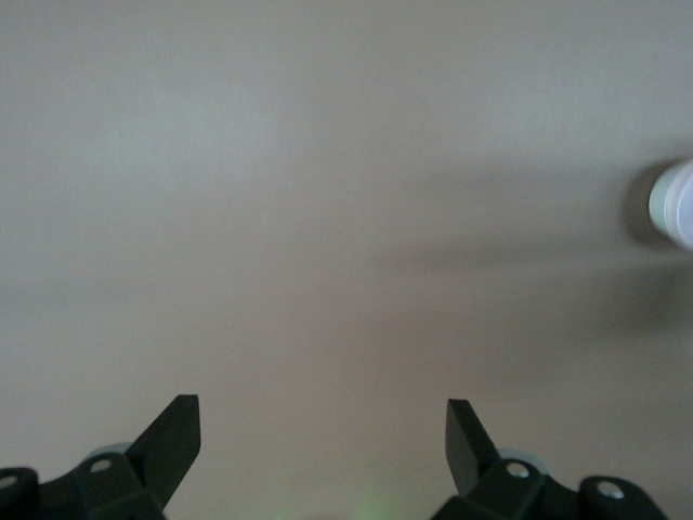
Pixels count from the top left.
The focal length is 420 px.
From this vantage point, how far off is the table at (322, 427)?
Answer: Relative to the camera, the table at (322, 427) sits at a depth of 629 mm.
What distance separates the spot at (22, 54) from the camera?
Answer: The spot at (22, 54) is at a depth of 503 mm.
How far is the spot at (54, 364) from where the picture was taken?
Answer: Judging by eye, the spot at (54, 364) is 598 mm from the camera.
